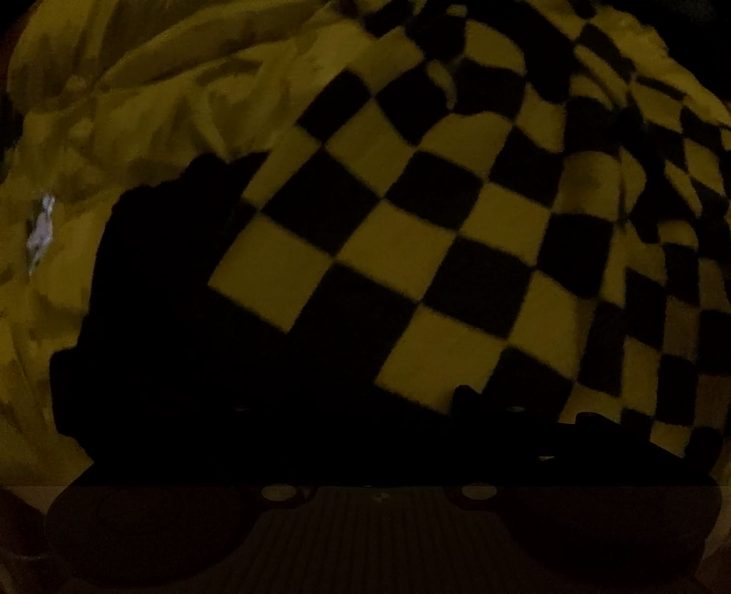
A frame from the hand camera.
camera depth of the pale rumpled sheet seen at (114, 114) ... 8.5 inches.
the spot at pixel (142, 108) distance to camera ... 8.5 inches.
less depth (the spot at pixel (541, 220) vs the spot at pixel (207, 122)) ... The spot at pixel (541, 220).
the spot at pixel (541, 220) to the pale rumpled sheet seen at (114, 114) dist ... 14.8 inches.
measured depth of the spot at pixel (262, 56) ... 8.6 inches.
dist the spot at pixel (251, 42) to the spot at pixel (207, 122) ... 3.4 inches.
